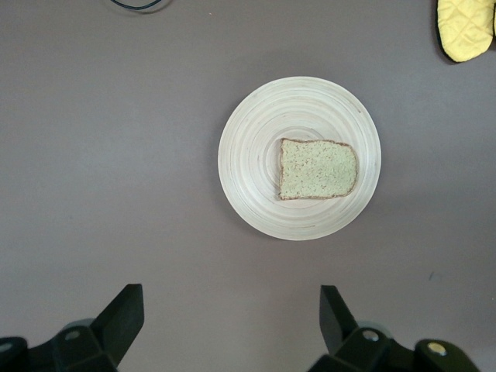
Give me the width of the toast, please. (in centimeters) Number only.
14.1
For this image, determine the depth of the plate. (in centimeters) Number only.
57.5
